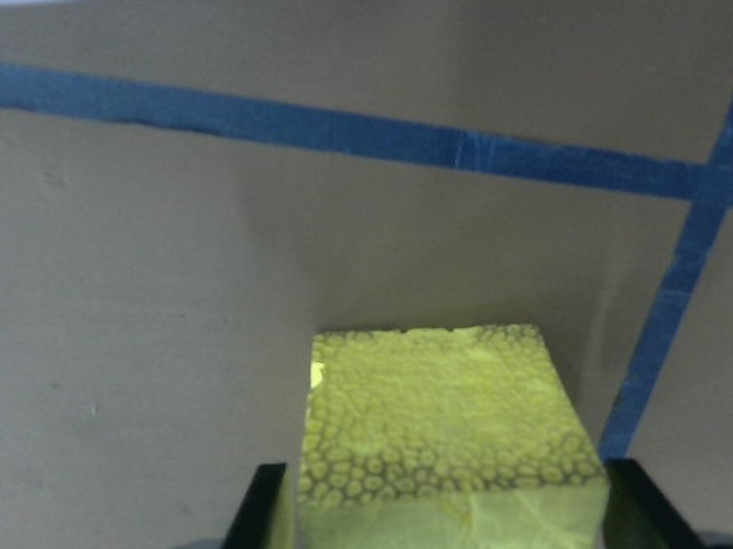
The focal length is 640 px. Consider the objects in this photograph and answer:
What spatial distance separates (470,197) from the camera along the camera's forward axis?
15.5 centimetres

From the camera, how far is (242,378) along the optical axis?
0.178 metres

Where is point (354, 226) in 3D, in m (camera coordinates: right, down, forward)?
(-0.003, -0.012, 0.158)

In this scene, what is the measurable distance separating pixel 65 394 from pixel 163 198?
6.6 cm

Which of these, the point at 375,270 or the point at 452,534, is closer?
the point at 452,534

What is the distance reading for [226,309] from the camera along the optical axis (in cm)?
16.8

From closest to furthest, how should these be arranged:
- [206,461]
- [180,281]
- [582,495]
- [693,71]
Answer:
[582,495], [693,71], [180,281], [206,461]

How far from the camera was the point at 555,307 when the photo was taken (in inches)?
6.70

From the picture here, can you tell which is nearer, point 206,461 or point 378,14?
point 378,14

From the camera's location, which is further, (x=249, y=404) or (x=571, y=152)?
(x=249, y=404)

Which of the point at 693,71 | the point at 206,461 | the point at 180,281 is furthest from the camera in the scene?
the point at 206,461

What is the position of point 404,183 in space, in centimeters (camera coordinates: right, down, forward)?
(0.9, -2.2, 15.3)

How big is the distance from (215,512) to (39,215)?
4.08 inches

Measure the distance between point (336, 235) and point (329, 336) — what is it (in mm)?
28

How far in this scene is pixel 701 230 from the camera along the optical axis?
16.1 centimetres

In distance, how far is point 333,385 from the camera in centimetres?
15.2

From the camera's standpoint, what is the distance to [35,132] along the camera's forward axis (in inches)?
5.71

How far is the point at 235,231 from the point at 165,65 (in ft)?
0.135

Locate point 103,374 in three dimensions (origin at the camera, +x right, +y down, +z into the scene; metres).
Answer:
(-0.071, 0.027, 0.176)

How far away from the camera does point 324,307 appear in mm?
168

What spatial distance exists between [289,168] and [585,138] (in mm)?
70

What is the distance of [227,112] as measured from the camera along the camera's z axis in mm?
144

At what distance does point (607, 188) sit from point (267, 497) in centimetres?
10.6
